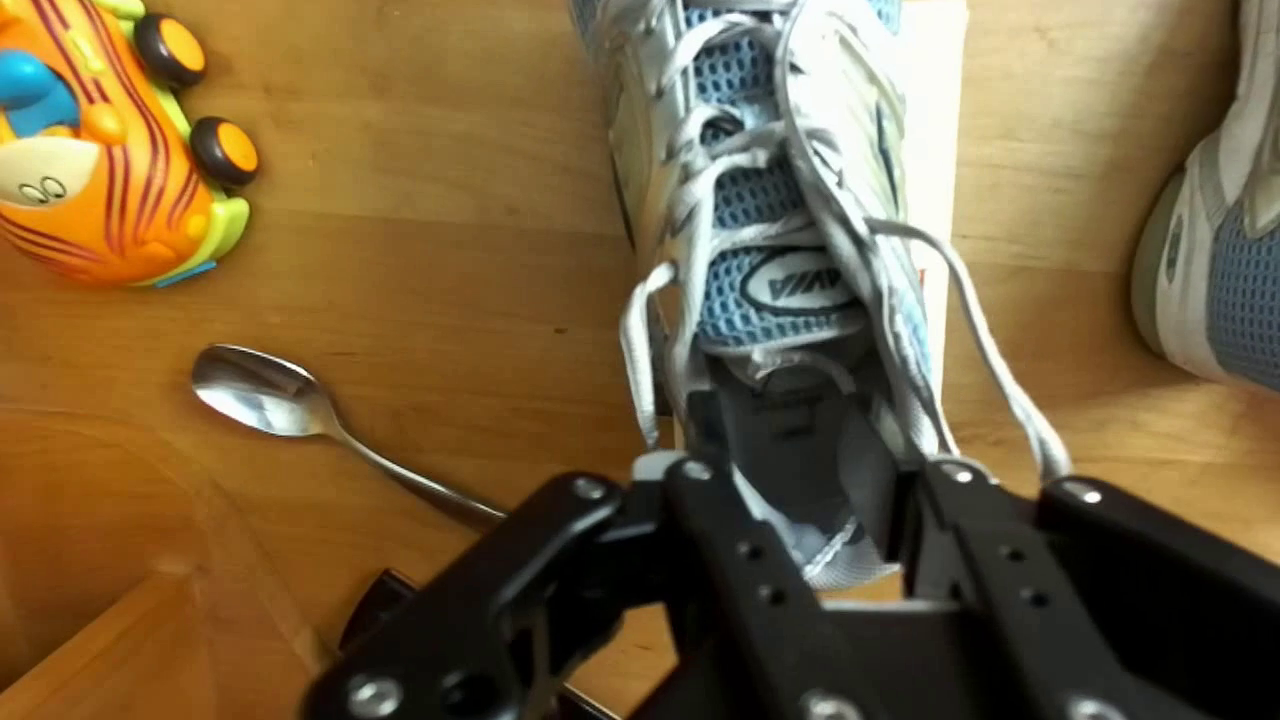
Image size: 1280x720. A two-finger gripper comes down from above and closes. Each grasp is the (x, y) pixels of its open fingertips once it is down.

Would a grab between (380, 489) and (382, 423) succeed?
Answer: Yes

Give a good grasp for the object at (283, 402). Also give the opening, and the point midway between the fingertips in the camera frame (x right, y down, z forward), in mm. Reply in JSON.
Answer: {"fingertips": [[278, 452], [323, 342]], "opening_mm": 64, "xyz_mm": [-166, 17, 352]}

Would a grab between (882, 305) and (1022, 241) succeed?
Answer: No

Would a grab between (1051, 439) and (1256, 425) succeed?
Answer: No

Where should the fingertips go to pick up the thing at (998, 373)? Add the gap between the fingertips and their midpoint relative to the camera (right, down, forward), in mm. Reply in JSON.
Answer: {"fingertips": [[888, 393], [1068, 306]], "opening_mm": 47, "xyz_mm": [83, -3, 183]}

